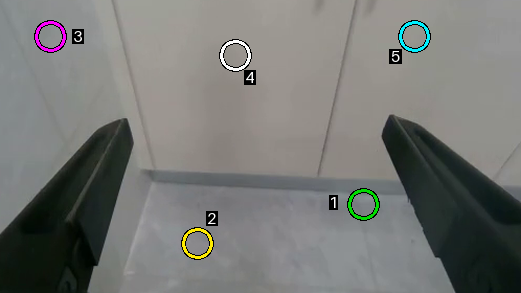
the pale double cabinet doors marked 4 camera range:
60cm
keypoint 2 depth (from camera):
78cm
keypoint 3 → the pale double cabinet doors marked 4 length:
29cm
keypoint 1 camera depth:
90cm
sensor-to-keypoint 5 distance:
59cm
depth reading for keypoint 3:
43cm
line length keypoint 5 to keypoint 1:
46cm
